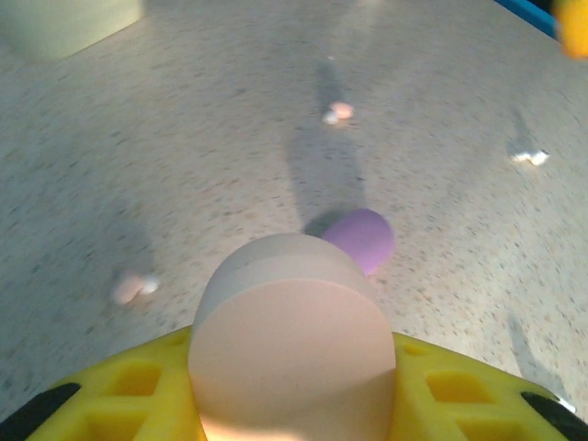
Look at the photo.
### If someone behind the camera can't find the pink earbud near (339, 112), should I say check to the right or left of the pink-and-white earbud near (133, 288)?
Right.

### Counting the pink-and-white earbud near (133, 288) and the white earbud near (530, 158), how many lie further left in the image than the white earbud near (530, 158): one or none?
One.

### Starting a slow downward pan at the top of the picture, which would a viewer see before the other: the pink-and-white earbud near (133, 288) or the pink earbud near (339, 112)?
The pink earbud.

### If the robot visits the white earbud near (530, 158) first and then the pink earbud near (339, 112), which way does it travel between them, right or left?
Left.

